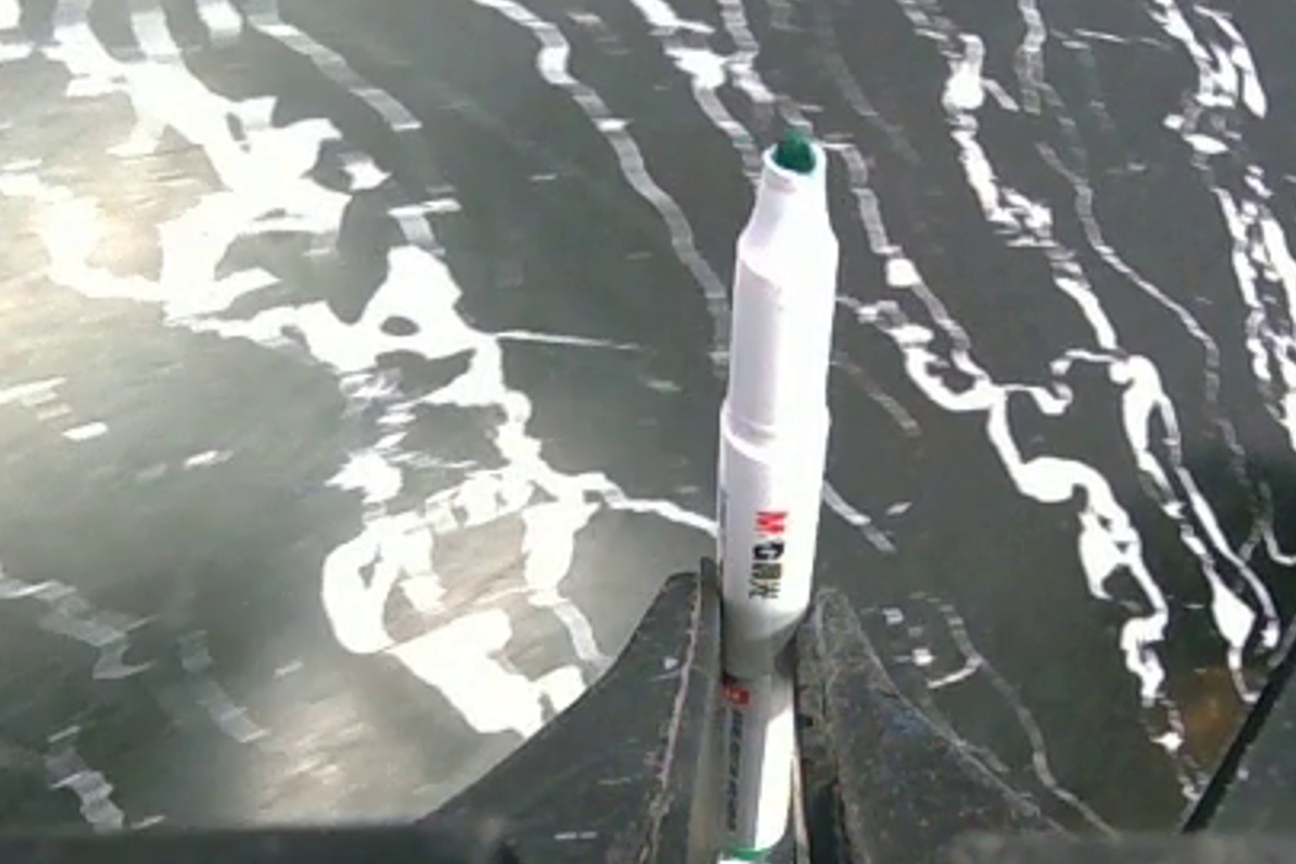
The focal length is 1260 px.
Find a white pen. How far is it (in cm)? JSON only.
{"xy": [785, 267], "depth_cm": 10.2}
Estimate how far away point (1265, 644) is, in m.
0.382
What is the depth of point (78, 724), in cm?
19.8
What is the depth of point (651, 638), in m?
0.125
